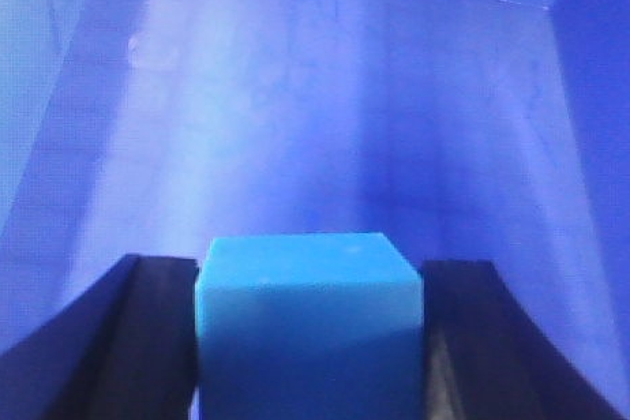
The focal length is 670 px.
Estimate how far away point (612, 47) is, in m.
0.40
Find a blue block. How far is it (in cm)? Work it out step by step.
Pixel: (310, 317)
Opposite edges: (199, 371), (420, 362)
Size in pixels = √((420 − 199)² + (371 − 362)²) = 221 px
Real size ≈ 3.3 cm
Distance from the camera = focal length × real size / size in pixels = 670 × 3.3 / 221 = 10.0 cm
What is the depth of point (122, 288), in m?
0.10
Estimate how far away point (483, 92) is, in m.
0.42
